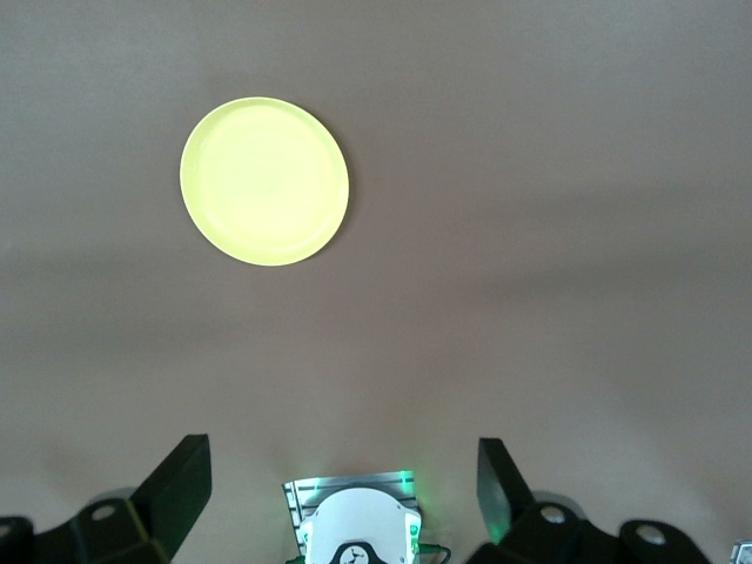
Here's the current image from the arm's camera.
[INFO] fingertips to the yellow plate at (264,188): 11.4 centimetres to the left / 12.6 centimetres up / 36.7 centimetres forward
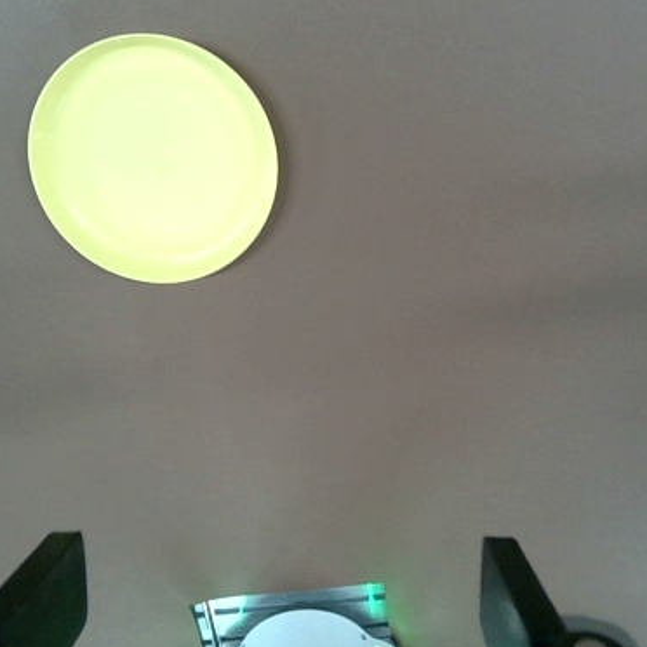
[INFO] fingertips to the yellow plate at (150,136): 12.4 centimetres to the left / 14.8 centimetres up / 36.0 centimetres forward
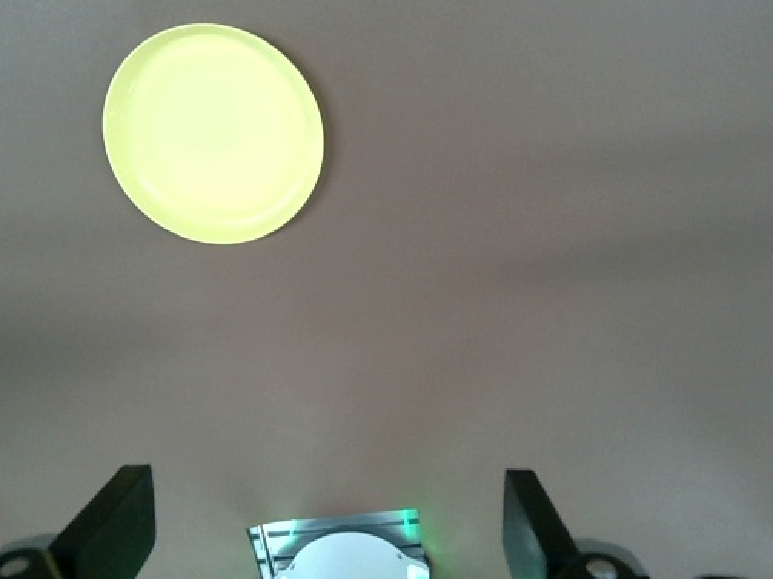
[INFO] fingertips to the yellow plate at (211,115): 12.4 centimetres to the left / 14.8 centimetres up / 36.0 centimetres forward
